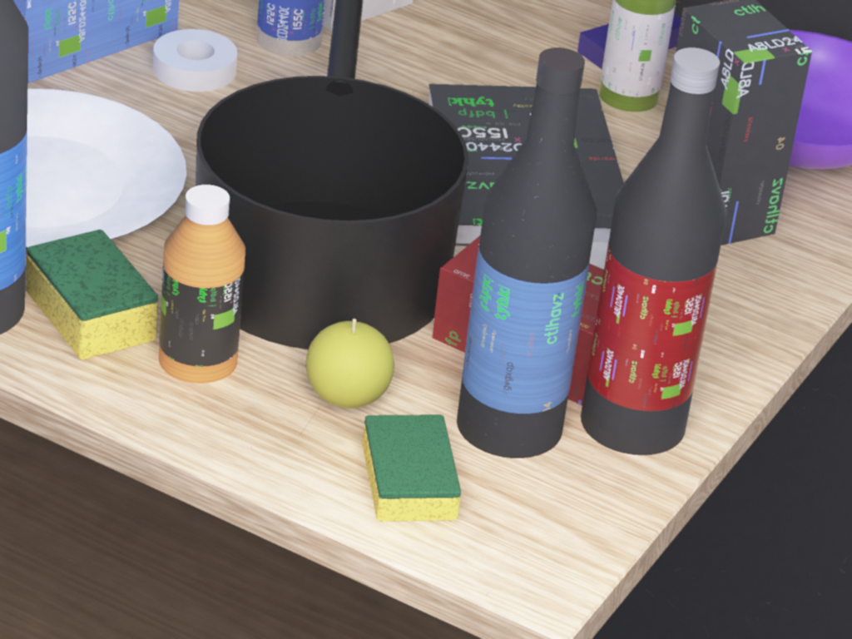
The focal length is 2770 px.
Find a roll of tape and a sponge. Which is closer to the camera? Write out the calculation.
Roll of tape: at (195, 60), depth ≈ 229.9 cm
Sponge: at (91, 294), depth ≈ 198.0 cm
Comparison: 198.0 < 229.9
Closer to the camera: sponge
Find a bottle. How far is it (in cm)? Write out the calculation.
Position in the image: (658, 277)
Endpoints: (608, 242), (717, 260)
Apparent span = √((717 - 608)² + (260 - 242)²) = 110 px
True span ≈ 7.5 cm
Distance = focal length × true span / apparent span = 2770 × 7.5 / 110 = 188.9 cm
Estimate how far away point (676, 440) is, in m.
1.97
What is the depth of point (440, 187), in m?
2.10
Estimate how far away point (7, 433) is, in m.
3.22
